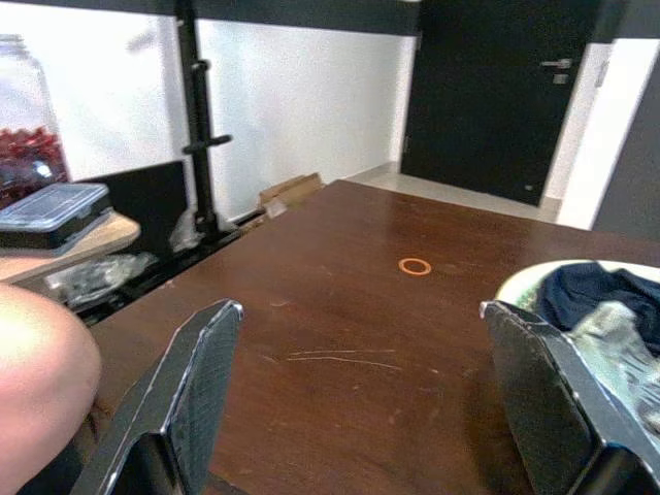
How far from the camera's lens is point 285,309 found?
1.612 feet

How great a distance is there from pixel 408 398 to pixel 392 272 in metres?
0.241

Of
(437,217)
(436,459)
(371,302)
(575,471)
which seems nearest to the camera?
(575,471)

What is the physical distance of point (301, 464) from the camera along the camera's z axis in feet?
1.000

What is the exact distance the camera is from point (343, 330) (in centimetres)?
46.3

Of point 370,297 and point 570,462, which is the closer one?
point 570,462

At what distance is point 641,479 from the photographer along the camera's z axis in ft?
0.199

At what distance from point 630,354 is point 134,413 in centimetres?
41.9

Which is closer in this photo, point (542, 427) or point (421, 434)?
point (542, 427)

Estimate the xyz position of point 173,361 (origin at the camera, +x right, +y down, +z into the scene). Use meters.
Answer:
(-0.031, 0.022, 0.080)

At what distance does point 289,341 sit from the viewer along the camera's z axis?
43.6 cm

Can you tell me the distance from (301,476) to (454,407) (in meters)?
0.149

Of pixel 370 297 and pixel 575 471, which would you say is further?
pixel 370 297

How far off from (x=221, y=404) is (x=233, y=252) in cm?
55.3

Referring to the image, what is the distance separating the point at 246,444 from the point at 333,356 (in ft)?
0.424

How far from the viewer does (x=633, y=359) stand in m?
0.361

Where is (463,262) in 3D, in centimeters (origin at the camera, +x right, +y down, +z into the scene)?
(19.8, 2.5, 64.6)

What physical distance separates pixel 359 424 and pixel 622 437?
30.4 centimetres

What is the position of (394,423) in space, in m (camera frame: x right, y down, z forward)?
(0.049, 0.147, 0.348)

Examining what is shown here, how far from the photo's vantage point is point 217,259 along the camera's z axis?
0.604 meters

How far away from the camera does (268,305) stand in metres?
0.498

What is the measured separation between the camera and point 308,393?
37.1 centimetres

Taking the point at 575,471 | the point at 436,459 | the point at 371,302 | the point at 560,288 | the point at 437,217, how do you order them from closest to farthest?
the point at 575,471, the point at 436,459, the point at 560,288, the point at 371,302, the point at 437,217
